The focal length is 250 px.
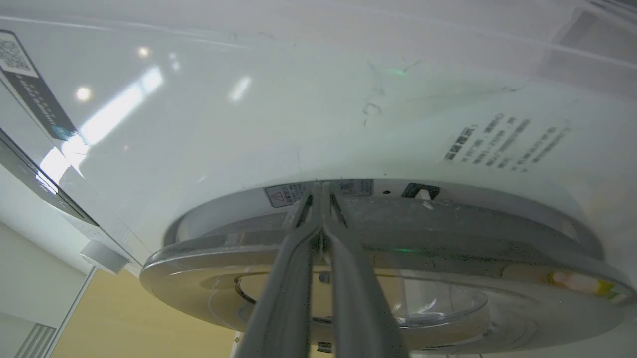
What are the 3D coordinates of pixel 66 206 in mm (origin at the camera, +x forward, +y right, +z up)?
(215, -231, -28)

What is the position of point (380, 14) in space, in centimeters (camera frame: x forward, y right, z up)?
(8.8, 2.2, 5.9)

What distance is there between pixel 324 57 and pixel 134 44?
2.79 inches

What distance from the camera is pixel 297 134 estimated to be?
0.380 feet

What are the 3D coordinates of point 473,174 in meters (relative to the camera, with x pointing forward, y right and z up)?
(0.127, 0.080, 0.001)

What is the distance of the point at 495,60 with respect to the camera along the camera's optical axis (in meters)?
0.09

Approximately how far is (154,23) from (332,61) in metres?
0.07

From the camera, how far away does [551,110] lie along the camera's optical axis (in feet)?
0.32

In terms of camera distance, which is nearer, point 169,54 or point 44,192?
point 169,54

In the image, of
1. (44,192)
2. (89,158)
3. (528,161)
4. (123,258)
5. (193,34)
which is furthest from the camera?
(123,258)

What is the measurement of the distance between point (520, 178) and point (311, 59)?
0.404ft

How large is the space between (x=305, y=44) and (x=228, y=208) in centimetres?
11.5

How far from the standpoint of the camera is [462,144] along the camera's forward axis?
0.372ft

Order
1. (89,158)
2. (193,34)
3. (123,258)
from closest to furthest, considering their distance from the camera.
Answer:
(193,34) < (89,158) < (123,258)

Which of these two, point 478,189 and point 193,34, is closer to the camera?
point 193,34

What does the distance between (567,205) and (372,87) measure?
14.1 cm

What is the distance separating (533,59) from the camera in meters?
0.09

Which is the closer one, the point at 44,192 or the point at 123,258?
the point at 44,192

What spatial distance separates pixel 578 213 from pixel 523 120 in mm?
92

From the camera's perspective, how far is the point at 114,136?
12.8cm

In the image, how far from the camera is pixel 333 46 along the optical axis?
3.39 inches

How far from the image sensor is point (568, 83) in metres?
0.09

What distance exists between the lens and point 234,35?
3.37 inches
